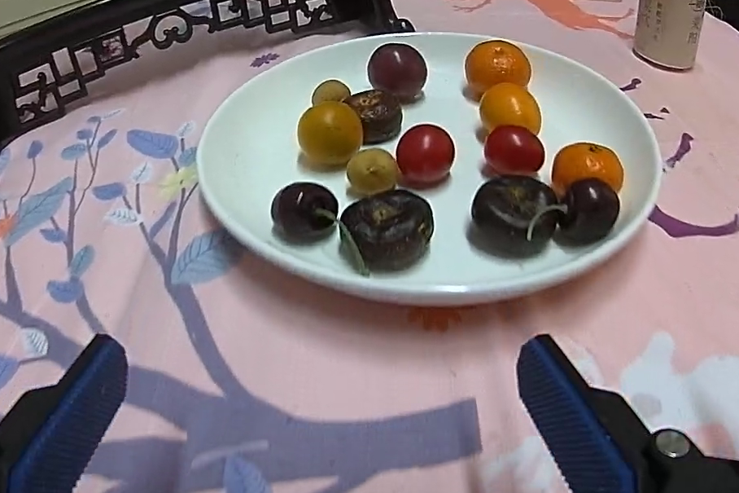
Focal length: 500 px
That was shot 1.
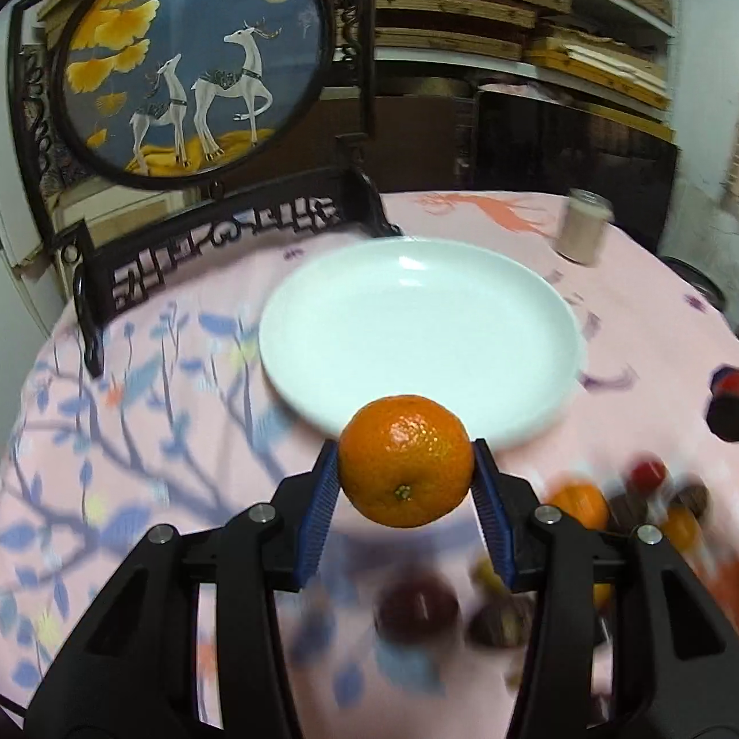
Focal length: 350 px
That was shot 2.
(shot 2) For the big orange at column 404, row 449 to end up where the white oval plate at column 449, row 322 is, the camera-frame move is 2 inches to the right, 2 inches up and 8 inches forward.
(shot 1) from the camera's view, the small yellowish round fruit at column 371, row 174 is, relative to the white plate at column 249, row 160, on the right.
